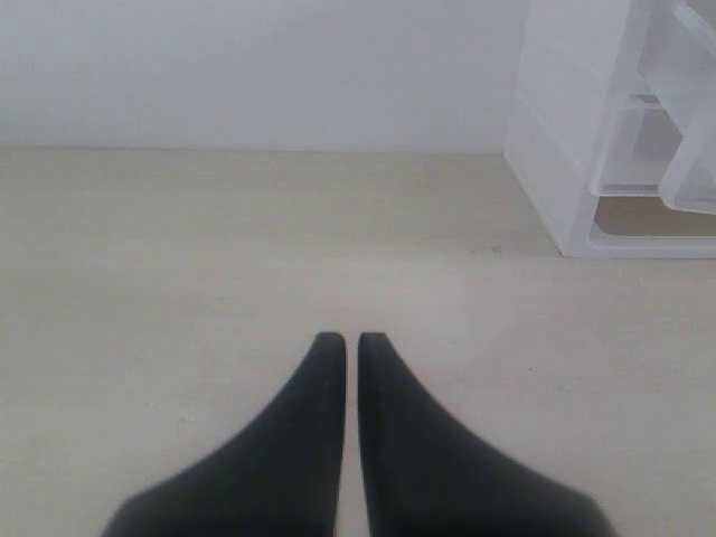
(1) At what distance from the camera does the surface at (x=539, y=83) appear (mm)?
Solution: 534mm
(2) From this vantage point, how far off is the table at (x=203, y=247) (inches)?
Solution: 19.1in
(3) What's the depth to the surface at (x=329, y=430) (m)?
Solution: 0.077m
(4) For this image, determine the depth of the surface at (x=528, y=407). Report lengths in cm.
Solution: 34.0cm
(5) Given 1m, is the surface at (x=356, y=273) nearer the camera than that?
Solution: Yes
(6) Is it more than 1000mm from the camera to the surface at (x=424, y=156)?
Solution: No
